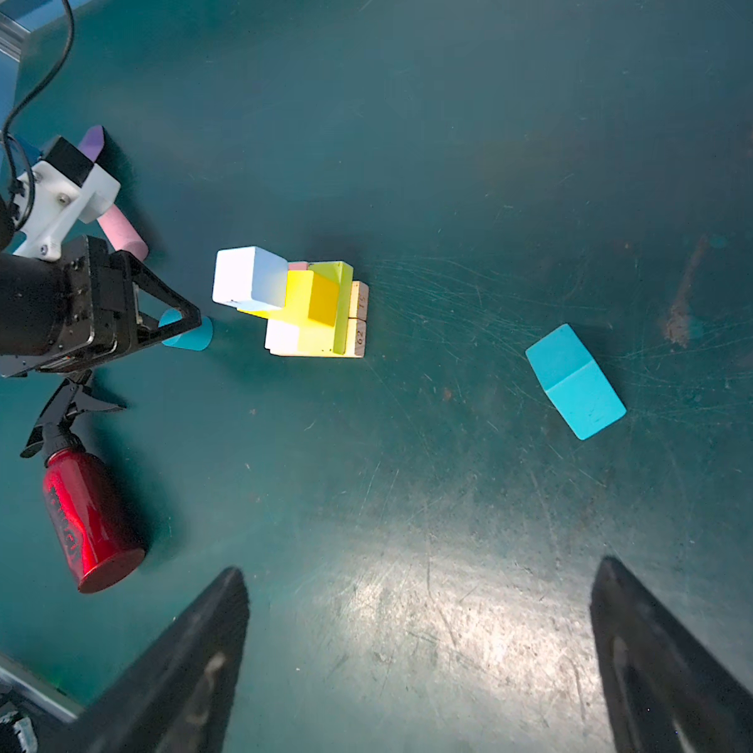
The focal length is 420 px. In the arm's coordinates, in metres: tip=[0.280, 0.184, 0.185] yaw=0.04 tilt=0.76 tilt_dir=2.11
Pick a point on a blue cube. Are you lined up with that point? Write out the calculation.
Blue cube: pixel (573, 380)
Going straight down, the gripper lands at: (526, 487)
Gap right in the image ≈ 0.031 m
Gap up in the image ≈ 0.056 m
Image right, in the arm's axes = (cos(yaw), sin(yaw)) = (cos(0.04), sin(0.04)) = (0.999, 0.040)
Image up, in the arm's axes = (-sin(yaw), cos(yaw)) = (-0.040, 0.999)
Move = gap right × image right + gap up × image up = 0.031 × (0.999, 0.040) + 0.056 × (-0.040, 0.999) = (0.029, 0.057) m
Target = tip + move = (0.280, 0.184) + (0.029, 0.057) = (0.309, 0.241) m
Length of the move = √(0.029² + 0.057²) = 0.064 m
Lined up (within 0.02 m)? 0.064 ≥ 0.02, so no
